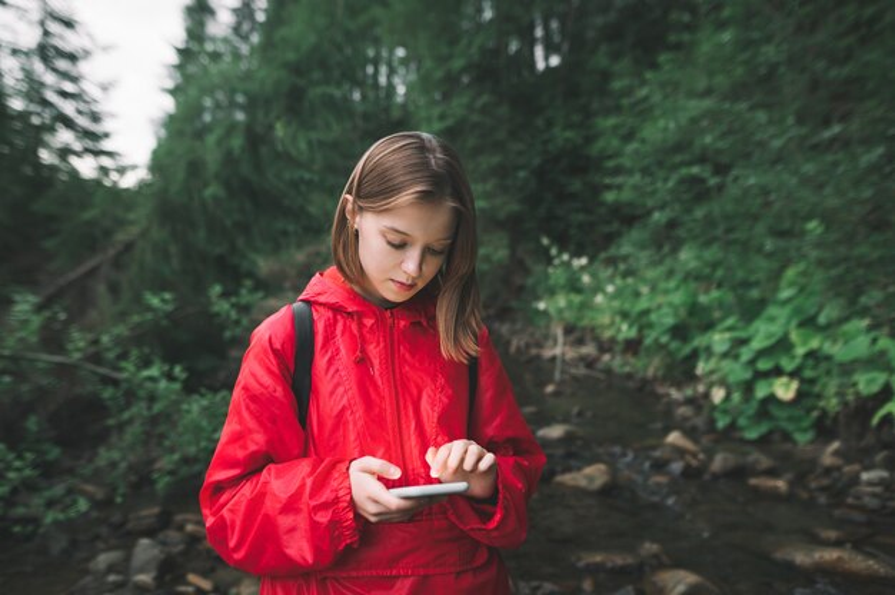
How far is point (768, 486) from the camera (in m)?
3.898
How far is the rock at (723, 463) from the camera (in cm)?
420.7
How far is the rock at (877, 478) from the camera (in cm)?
370.5
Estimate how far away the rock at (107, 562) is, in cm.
323.4
